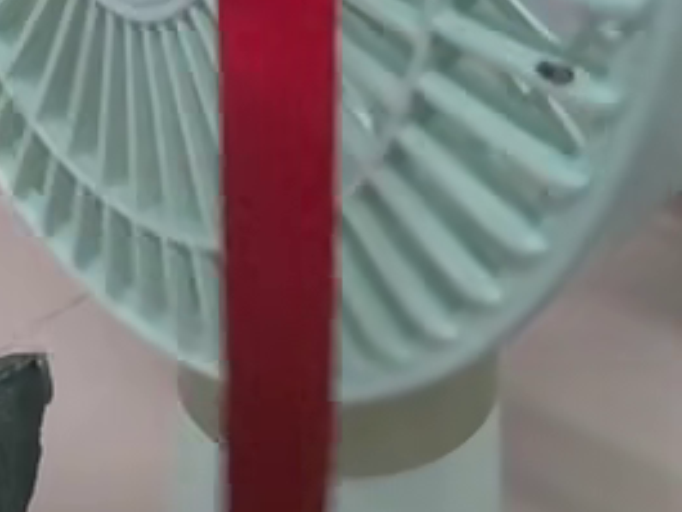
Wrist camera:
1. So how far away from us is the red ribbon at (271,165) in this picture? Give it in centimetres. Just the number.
10.4
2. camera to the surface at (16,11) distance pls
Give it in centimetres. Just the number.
15.5
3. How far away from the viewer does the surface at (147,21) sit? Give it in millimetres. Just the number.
138
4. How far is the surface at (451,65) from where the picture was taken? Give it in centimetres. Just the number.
10.7
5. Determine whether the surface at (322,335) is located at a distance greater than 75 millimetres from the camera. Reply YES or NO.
YES
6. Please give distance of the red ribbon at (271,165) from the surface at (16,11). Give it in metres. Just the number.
0.072
